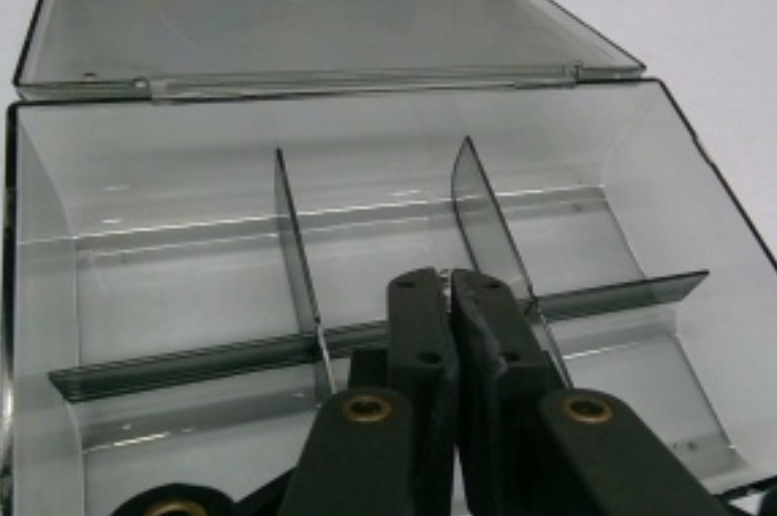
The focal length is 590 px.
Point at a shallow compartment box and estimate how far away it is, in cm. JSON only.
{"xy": [224, 218], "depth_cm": 17.8}
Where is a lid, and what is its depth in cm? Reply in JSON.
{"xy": [175, 44], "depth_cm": 20.1}
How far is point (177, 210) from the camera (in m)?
0.175
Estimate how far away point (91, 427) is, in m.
0.143
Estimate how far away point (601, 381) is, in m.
0.179
